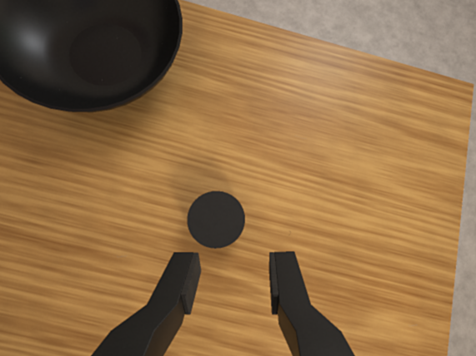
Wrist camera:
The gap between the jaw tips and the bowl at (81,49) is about 32.2 cm.
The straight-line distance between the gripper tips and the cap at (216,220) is 14.3 cm.
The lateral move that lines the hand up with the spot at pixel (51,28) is 21.8 cm left.
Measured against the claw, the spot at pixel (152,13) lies left.
